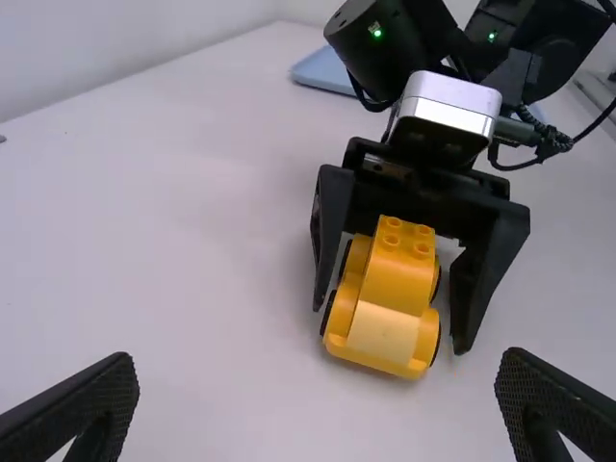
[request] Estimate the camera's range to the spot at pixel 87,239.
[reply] I'd say 24.8 centimeters.
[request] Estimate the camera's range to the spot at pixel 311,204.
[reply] I'd say 31.5 centimeters.
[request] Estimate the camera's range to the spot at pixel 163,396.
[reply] I'd say 17.5 centimeters.
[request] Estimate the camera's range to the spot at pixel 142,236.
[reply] I'd say 25.7 centimeters.
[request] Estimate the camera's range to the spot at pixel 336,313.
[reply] I'd say 19.1 centimeters.
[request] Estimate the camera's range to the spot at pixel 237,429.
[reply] I'd say 16.8 centimeters.
